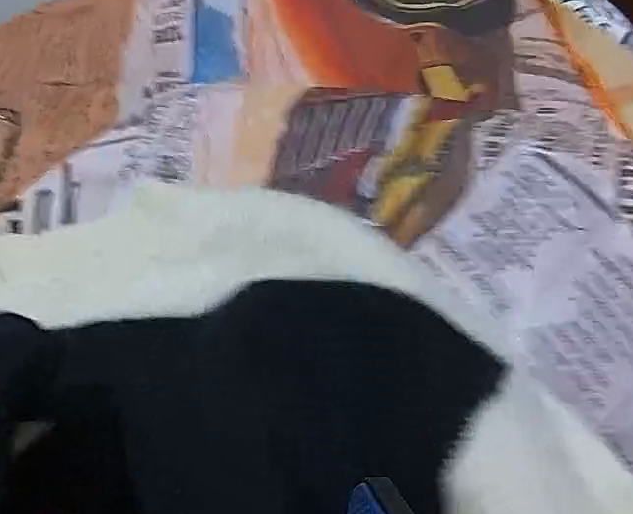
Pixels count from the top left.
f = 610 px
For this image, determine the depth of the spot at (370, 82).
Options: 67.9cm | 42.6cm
42.6cm

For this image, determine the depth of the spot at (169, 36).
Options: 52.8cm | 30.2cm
52.8cm

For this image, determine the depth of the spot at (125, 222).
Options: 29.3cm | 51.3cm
29.3cm

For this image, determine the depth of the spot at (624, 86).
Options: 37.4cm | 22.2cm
37.4cm

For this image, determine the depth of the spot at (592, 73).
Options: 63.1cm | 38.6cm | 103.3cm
38.6cm

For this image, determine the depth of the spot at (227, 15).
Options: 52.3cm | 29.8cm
52.3cm

